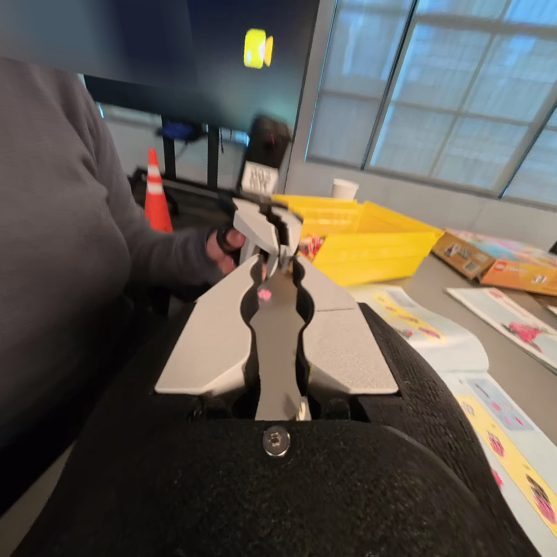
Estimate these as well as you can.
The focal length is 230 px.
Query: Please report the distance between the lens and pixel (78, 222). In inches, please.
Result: Approx. 9.3 inches.
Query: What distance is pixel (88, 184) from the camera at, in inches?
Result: Approx. 9.9 inches.
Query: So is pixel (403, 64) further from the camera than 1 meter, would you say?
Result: Yes.
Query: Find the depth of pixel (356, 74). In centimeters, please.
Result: Approx. 247.2 centimeters.
